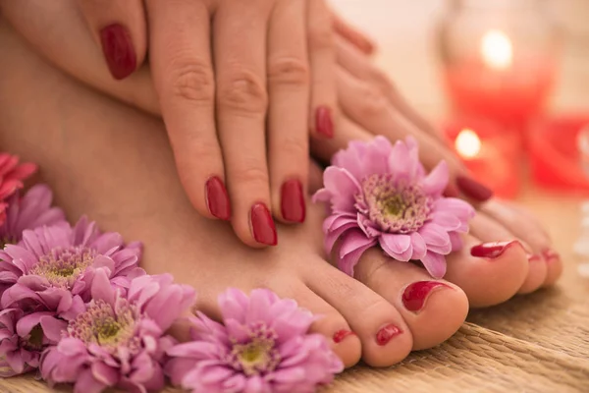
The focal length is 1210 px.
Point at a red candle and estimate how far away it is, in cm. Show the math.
Position in the image: (500, 83)
Opposite edges: (446, 78), (550, 87)
Span in the image = sqrt((550 - 446)^2 + (87 - 78)^2) = 104 px
Real span ≈ 5.9 cm
Distance from the camera = focal length * real span / span in the image = 1210 * 5.9 / 104 = 68.6 cm
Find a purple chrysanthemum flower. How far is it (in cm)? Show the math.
Position in the image: (390, 205)
Opposite edges: (323, 174), (460, 239)
Span in the image = sqrt((460 - 323)^2 + (239 - 174)^2) = 152 px
Real span ≈ 5.5 cm
Distance from the camera = focal length * real span / span in the image = 1210 * 5.5 / 152 = 43.8 cm
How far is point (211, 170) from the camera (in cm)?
44.8
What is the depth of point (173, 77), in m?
0.458
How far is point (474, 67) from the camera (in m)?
0.692
